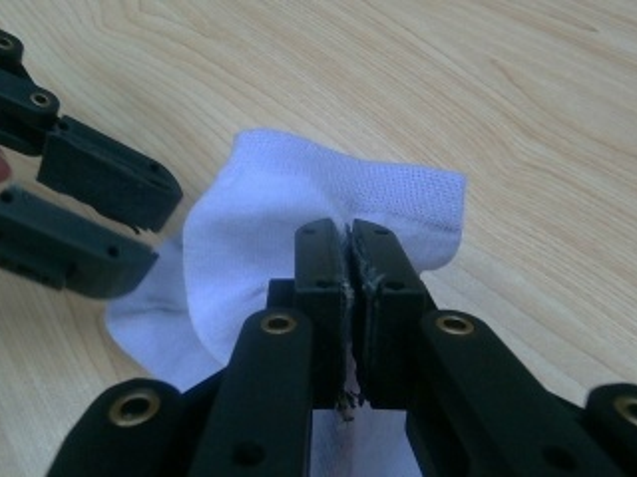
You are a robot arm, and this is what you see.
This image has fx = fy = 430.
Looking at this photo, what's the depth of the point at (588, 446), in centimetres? The range from the camera to the point at (588, 446) is 4.9 centimetres.
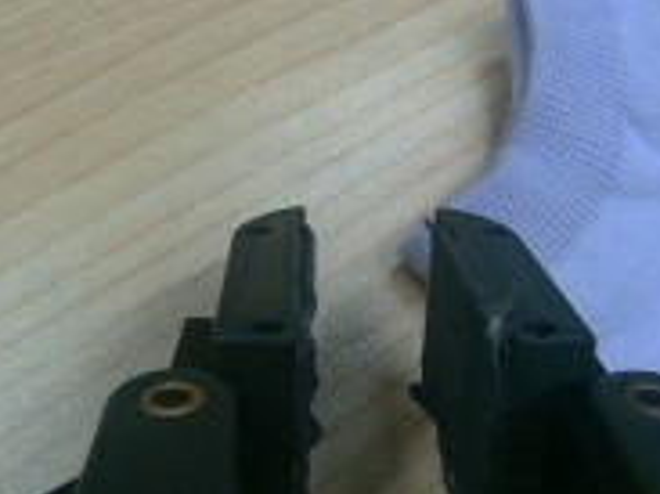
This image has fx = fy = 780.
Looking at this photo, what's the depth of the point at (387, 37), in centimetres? The range from the camera to the point at (387, 37) is 14.4 centimetres.
